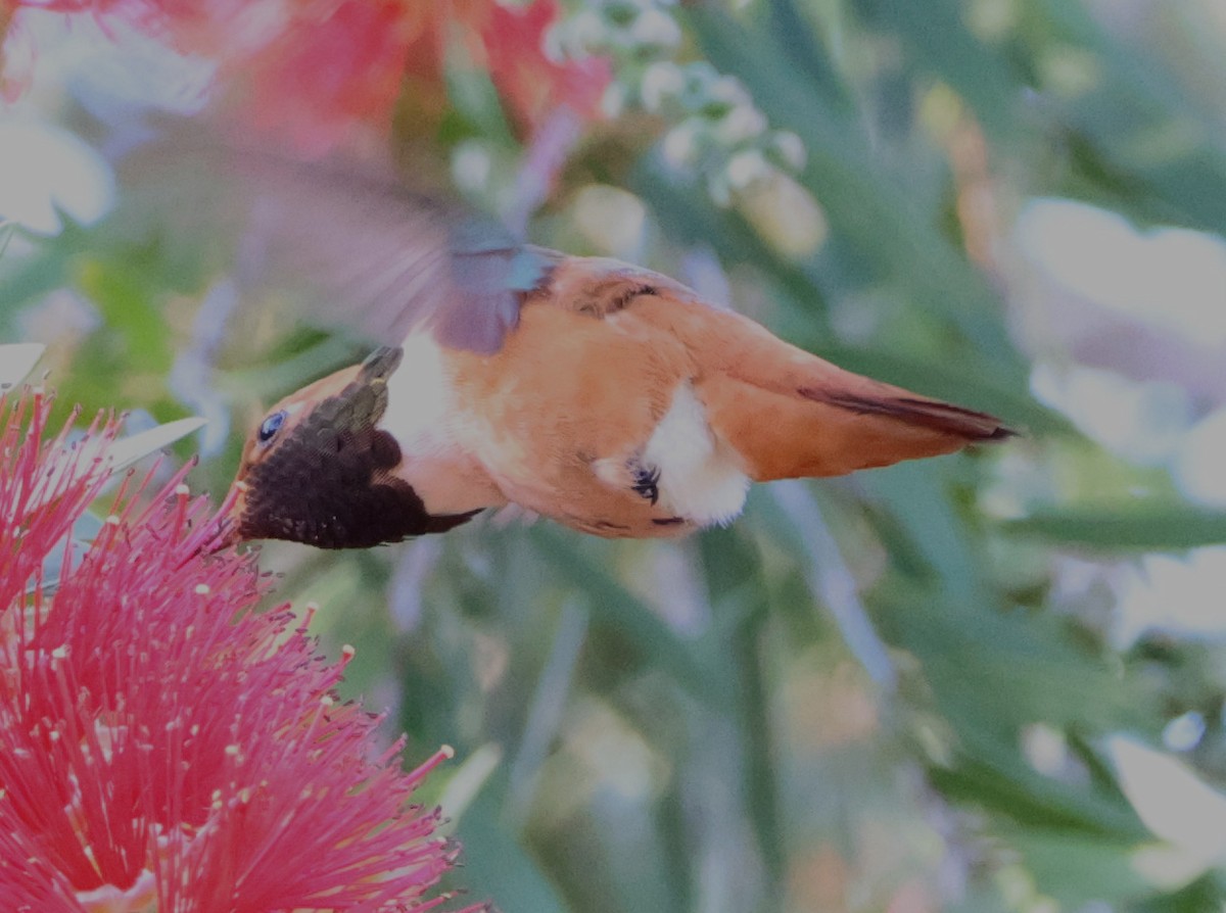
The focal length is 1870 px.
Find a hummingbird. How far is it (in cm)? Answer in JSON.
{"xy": [537, 388], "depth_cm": 16.8}
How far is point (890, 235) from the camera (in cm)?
20.3
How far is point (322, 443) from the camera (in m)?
0.165
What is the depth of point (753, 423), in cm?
16.3
